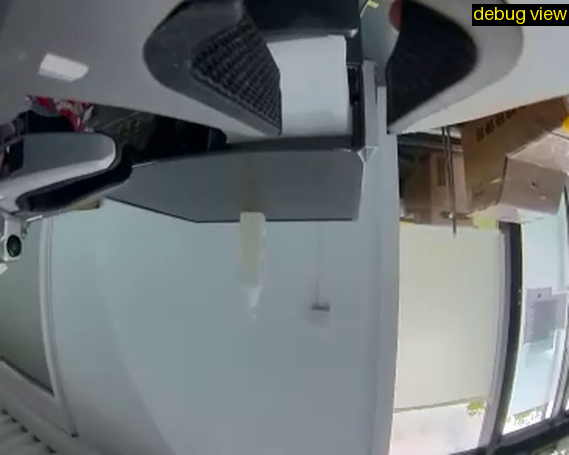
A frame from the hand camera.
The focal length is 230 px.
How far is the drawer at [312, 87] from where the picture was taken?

244 millimetres.

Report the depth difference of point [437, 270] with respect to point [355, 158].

956 millimetres.

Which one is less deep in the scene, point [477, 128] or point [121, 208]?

Point [477, 128].

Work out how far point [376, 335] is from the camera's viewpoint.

962 millimetres.

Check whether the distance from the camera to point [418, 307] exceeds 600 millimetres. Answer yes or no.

Yes.

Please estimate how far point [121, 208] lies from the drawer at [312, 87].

1436 millimetres.

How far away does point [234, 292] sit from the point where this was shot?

1111 millimetres.

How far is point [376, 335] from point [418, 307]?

483 millimetres.

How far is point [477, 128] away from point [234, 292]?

1549 millimetres.

